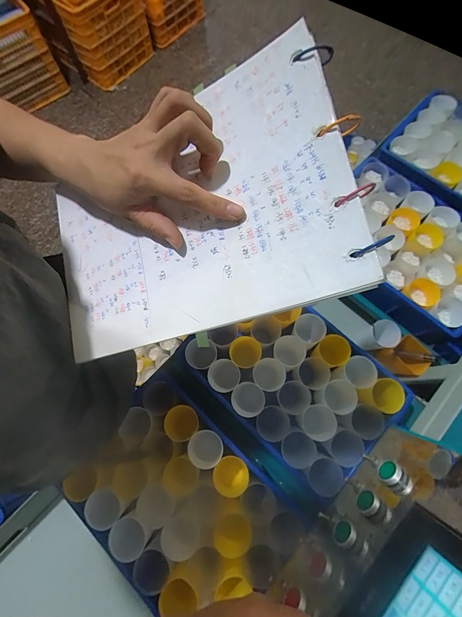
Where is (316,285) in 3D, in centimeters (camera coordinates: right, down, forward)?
(6.0, -1.6, 19.5)

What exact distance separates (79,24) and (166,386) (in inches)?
69.91

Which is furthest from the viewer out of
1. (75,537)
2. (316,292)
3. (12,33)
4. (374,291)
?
(12,33)

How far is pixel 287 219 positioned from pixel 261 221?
0.020 m

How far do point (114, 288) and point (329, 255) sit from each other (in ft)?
0.658

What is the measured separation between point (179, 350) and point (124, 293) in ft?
1.062

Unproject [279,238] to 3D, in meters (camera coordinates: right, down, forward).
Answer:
(0.037, -0.053, 0.208)

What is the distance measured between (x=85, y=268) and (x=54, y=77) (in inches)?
72.91

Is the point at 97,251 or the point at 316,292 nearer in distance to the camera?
the point at 316,292

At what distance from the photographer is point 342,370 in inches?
22.86

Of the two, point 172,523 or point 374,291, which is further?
point 374,291

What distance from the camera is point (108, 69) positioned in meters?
1.471

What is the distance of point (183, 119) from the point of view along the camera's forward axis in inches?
7.76

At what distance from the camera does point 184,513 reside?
1.636 feet

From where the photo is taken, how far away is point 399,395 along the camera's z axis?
0.526 metres

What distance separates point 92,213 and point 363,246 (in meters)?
0.262

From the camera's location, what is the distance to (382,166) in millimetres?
697

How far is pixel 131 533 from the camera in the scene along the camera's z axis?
0.473 m

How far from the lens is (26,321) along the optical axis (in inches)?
9.47

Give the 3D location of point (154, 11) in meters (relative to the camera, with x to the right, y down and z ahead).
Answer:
(-0.384, -1.482, 1.392)

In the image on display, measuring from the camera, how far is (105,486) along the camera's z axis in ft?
1.600

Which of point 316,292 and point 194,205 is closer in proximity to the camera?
point 316,292

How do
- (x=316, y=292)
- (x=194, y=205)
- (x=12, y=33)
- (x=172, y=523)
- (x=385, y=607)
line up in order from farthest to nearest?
(x=12, y=33), (x=172, y=523), (x=385, y=607), (x=194, y=205), (x=316, y=292)
